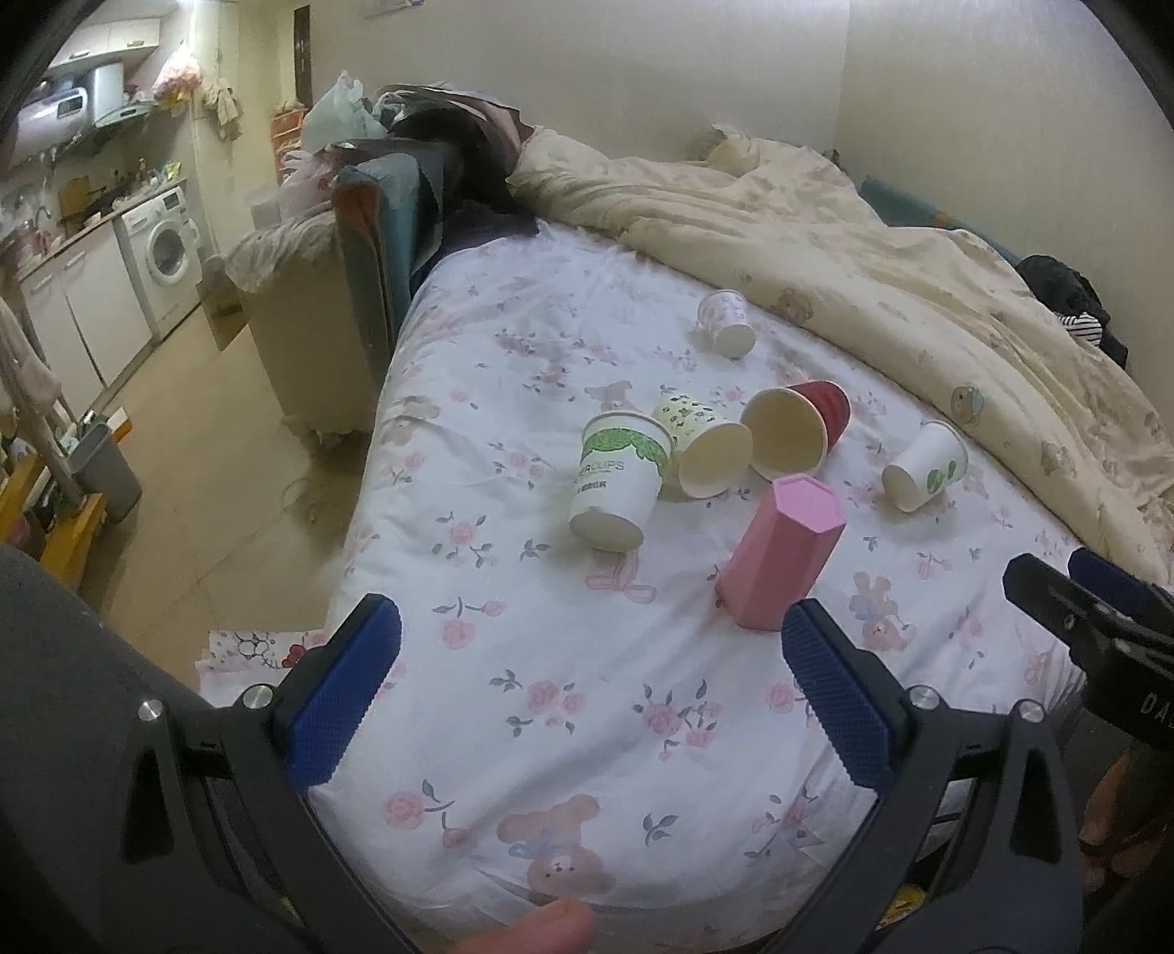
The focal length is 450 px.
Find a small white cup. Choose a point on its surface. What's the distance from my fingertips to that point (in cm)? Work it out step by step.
Where the fingertips would meet: at (588, 589), depth ≈ 13.1 cm
Small white cup: at (625, 445), depth ≈ 30.9 cm
Ahead = object depth - fingertip depth = 30.9 - 13.1 = 17.8 cm
Right of the fingertips ≈ 2.5 cm
Down from the fingertips ≈ -5.2 cm
Total distance = √(ahead² + right² + down²) = √(17.8² + 2.5² + (-5.2)²) = 18.7 cm
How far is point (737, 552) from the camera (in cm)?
28.6
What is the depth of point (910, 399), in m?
0.48
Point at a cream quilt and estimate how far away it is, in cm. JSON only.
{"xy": [764, 220], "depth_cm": 80.1}
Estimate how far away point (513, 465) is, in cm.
37.1
